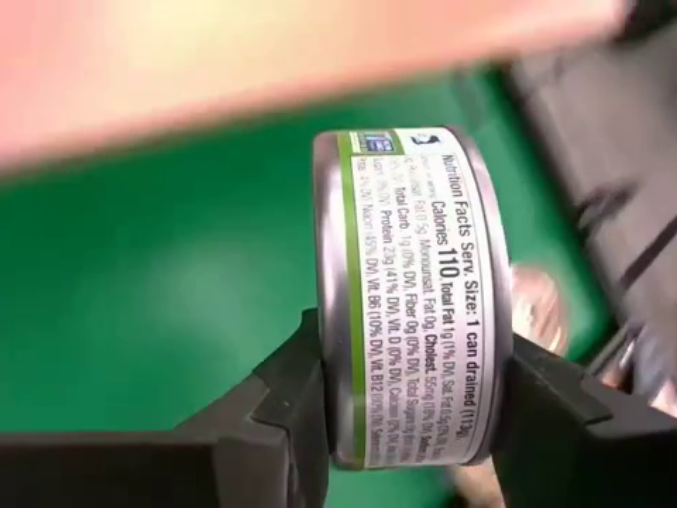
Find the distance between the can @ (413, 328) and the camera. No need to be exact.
About 8cm

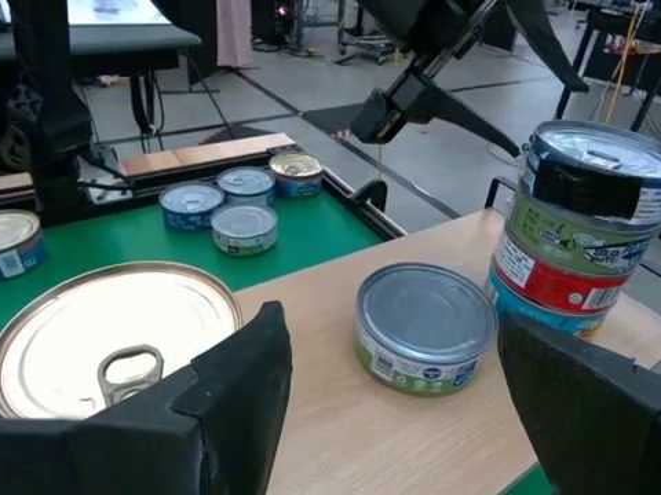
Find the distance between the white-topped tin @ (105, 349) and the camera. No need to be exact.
About 17cm

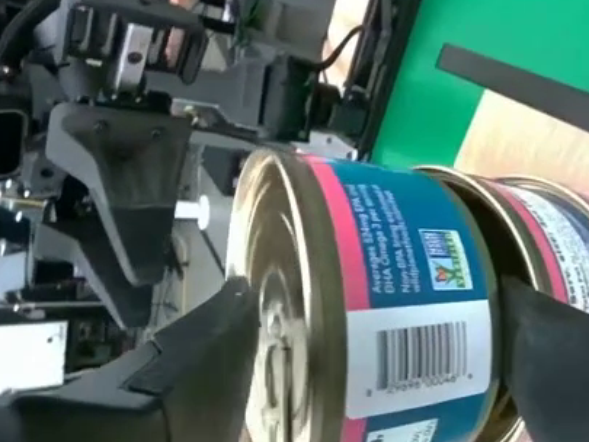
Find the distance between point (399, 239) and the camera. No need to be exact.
About 9cm

